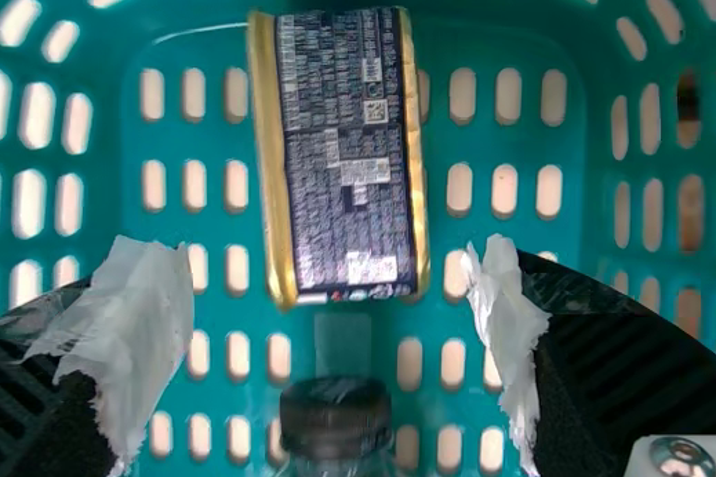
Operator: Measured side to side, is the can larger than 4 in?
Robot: No.
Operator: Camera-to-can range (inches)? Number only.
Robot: 6.8
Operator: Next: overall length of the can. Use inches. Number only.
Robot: 3.6
